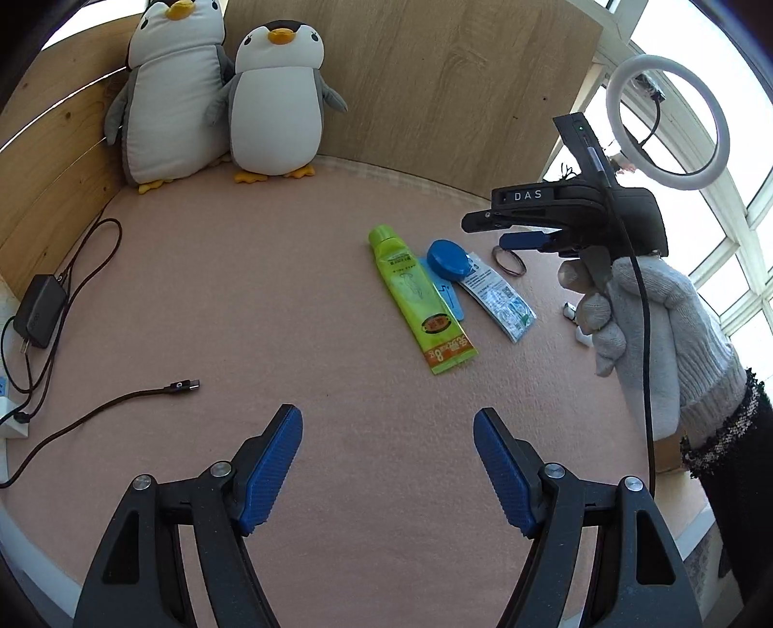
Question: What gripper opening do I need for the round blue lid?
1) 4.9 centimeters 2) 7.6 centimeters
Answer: 1

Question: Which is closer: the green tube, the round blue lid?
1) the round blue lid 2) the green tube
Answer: 2

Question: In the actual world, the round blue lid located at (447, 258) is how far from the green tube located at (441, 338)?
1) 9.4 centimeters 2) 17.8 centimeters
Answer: 1

